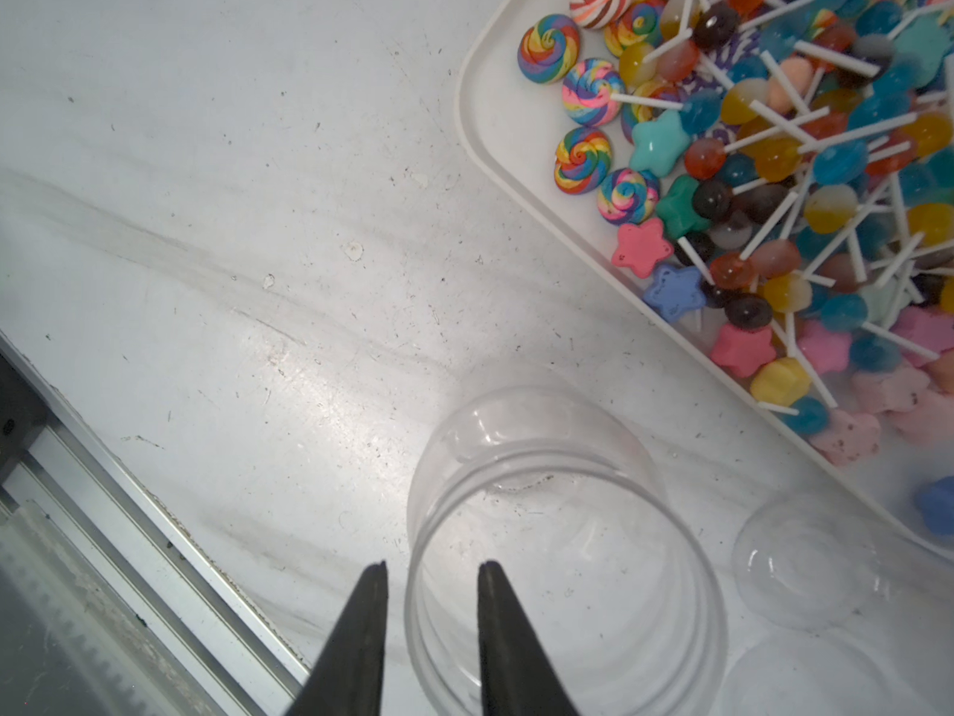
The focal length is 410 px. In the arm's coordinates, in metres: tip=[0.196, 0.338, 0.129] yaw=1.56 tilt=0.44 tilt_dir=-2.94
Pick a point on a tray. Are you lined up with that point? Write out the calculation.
Tray: pixel (514, 122)
Going straight down, the gripper lands at: (455, 455)
Gap right in the picture ~ 0.027 m
Gap up in the picture ~ 0.149 m
Picture right, in the arm's axes = (cos(yaw), sin(yaw)) = (cos(1.56), sin(1.56)) = (0.011, 1.000)
Picture up, in the arm's axes = (-sin(yaw), cos(yaw)) = (-1.000, 0.011)
Move = gap right * picture right + gap up * picture up = 0.027 * (0.011, 1.000) + 0.149 * (-1.000, 0.011) = (-0.149, 0.029) m
New position = tip + move = (0.196, 0.338) + (-0.149, 0.029) = (0.047, 0.367) m
Distance to move = sqrt((-0.149)**2 + 0.029**2) = 0.152 m
Lined up (within 0.02 m)? 0.152 >= 0.02, so no
